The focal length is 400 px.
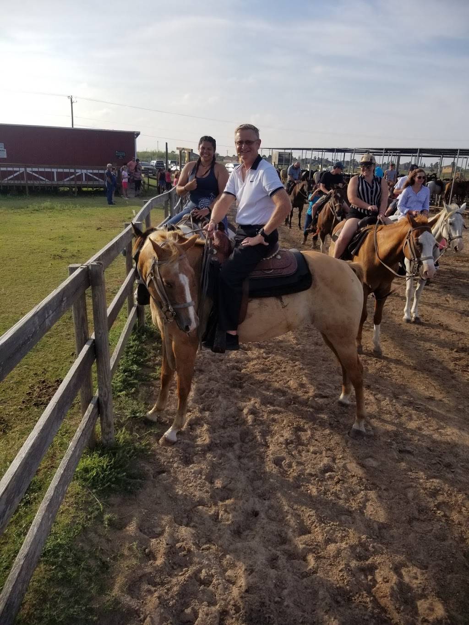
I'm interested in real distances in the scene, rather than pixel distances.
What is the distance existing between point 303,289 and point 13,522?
9.66ft

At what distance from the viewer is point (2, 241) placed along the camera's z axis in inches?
455

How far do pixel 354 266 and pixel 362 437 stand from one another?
71.3 inches

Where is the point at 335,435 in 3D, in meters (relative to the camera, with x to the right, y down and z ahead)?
(1.03, 1.26, 4.12)

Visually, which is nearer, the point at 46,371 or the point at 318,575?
the point at 318,575

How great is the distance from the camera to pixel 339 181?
12.0 meters

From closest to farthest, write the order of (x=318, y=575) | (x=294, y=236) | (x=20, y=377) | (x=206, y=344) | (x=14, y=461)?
1. (x=14, y=461)
2. (x=318, y=575)
3. (x=206, y=344)
4. (x=20, y=377)
5. (x=294, y=236)

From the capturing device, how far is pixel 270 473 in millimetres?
3510

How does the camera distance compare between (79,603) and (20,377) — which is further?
(20,377)

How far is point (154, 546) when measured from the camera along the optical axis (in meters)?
2.74

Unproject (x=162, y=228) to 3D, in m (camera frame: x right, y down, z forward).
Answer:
(-0.68, -0.79, 3.82)

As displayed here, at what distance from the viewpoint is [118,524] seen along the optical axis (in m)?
2.89

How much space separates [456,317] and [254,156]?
5840 mm

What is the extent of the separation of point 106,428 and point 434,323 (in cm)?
612

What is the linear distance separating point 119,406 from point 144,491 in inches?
48.6

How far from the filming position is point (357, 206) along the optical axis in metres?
6.64

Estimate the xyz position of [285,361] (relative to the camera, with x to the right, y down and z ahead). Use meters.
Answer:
(0.71, 0.68, 5.64)

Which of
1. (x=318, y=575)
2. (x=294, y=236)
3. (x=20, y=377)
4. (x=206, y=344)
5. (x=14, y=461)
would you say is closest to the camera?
(x=14, y=461)

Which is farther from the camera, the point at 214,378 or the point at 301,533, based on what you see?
the point at 214,378

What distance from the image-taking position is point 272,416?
4.34 meters

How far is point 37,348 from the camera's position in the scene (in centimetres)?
544

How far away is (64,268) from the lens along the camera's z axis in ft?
30.1

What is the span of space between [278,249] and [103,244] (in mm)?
8826
